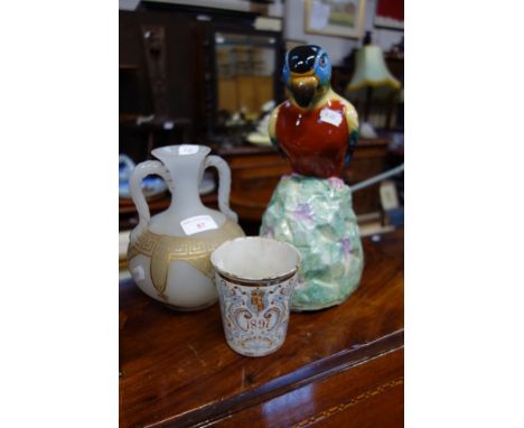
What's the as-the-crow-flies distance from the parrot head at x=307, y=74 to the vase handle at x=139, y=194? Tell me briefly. The distance is about 226 millimetres.
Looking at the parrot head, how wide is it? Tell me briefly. Just about 51 millimetres.
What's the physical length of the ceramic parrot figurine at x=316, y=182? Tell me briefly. About 304 millimetres, I think.
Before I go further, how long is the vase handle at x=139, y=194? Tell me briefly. 92 millimetres.
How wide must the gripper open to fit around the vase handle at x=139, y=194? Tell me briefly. 47 millimetres
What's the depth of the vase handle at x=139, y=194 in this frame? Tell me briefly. Around 606 millimetres.
